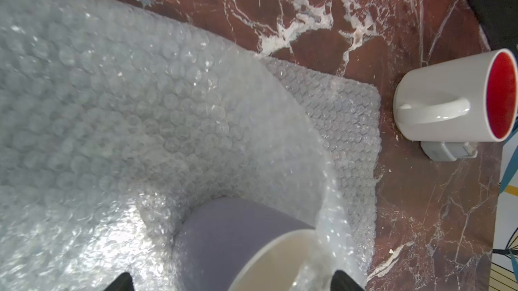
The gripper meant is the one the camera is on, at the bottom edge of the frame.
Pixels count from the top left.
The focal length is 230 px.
> Which gripper-frame move puts the fingers right at the mug seen at x=455, y=98? Use cm. Return JSON. Positive means left and down and forward.
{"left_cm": -21.8, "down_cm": -3.3, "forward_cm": 15.4}
> Which gripper-frame move puts the fingers right at the bubble wrap sheet seen at x=92, y=116? Use cm. Return JSON. Positive means left and down and forward.
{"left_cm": 8.6, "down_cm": -4.4, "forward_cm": 7.2}
